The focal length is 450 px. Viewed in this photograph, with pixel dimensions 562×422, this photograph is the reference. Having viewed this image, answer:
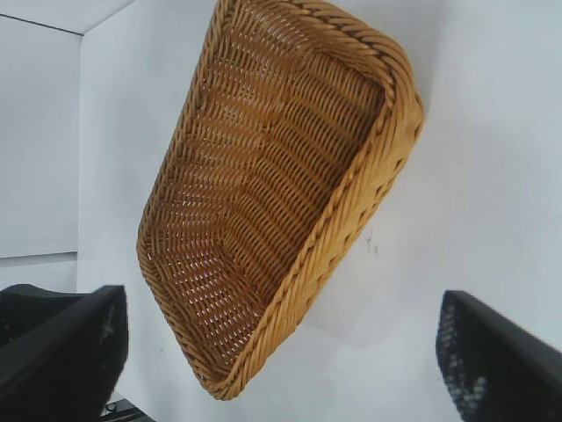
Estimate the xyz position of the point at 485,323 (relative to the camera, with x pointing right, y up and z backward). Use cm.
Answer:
(4.4, -2.7, -9.9)

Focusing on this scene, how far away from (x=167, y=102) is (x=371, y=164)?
36.0 centimetres

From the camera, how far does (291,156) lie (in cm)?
39.0

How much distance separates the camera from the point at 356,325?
341mm

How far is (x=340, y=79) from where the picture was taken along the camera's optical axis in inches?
14.14

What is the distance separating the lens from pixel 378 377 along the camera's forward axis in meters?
0.326

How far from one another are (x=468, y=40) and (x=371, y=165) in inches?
4.47

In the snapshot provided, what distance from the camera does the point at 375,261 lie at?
333mm

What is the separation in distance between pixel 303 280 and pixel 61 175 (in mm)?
610

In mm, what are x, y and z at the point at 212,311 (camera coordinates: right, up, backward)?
(-61, -95, -385)

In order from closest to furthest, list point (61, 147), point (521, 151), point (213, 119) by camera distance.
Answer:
point (521, 151) → point (213, 119) → point (61, 147)

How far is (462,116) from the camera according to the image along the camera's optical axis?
0.968 feet

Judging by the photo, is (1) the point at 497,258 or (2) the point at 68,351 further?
(1) the point at 497,258

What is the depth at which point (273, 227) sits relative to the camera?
40.1 cm

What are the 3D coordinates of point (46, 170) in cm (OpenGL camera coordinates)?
(-38.5, 5.0, -74.0)

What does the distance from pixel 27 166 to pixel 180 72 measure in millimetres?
358

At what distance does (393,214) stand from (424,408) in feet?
0.429

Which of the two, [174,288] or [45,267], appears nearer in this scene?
[174,288]

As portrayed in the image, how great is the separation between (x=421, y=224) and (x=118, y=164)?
46.2 centimetres

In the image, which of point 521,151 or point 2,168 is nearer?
point 521,151

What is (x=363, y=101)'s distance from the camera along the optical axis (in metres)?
0.344

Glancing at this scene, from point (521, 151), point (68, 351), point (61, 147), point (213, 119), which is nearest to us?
point (68, 351)

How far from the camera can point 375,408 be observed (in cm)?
32.6
